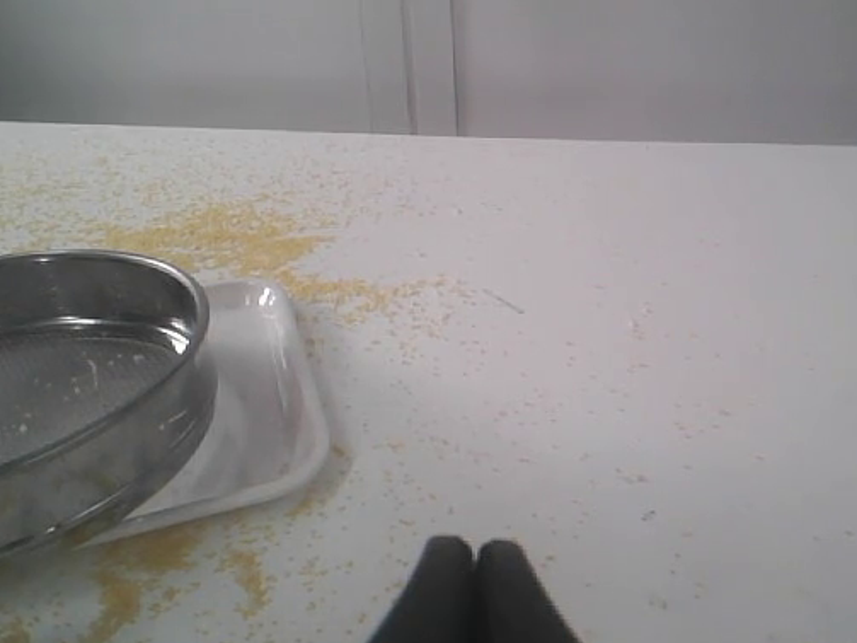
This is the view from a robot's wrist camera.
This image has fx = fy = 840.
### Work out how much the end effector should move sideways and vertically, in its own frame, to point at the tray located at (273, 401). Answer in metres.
left: 0.097, then down: 0.088

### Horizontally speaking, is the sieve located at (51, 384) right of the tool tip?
nope

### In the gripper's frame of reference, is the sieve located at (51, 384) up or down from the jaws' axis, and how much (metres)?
down: 0.083

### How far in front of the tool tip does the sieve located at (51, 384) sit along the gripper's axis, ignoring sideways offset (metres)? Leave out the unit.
0.302

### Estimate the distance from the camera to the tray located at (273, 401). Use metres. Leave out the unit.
0.421

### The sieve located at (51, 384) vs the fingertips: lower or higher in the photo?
higher

